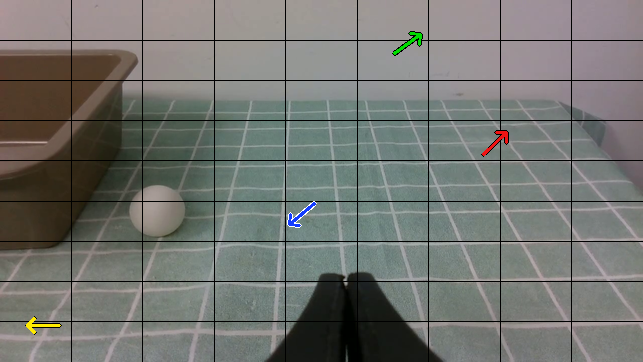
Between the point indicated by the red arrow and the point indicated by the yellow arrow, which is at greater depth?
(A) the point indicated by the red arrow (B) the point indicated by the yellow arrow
A
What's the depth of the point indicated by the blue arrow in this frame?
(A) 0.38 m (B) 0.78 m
A
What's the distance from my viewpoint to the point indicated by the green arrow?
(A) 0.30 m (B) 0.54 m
B
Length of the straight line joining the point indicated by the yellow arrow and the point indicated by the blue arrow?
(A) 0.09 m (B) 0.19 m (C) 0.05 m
B
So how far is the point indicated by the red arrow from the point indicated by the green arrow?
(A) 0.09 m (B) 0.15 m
B
